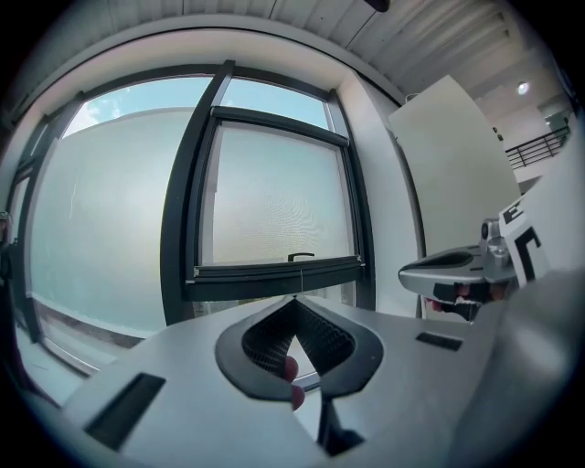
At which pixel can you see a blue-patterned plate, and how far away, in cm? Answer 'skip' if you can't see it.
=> skip
Find a screen. Give the pixel, then the depth in cm. Answer 'skip' if you can't see it.
=> <279, 196>, 67.4 cm
How far back from the lens is the spot at pixel <414, 168>, in cm?
=> About 46.5 cm
